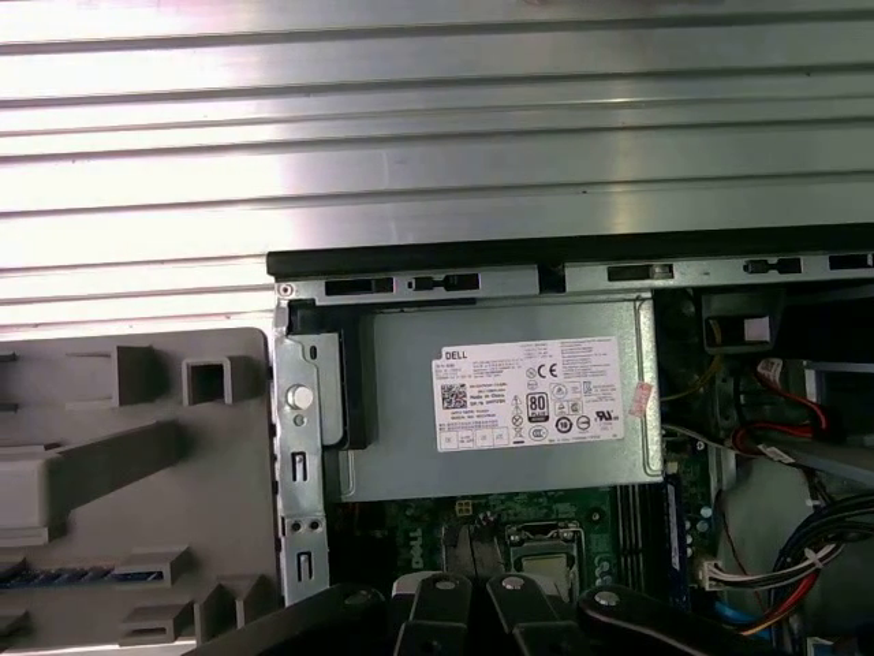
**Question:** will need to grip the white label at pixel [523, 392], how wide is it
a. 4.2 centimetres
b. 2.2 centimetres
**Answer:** a

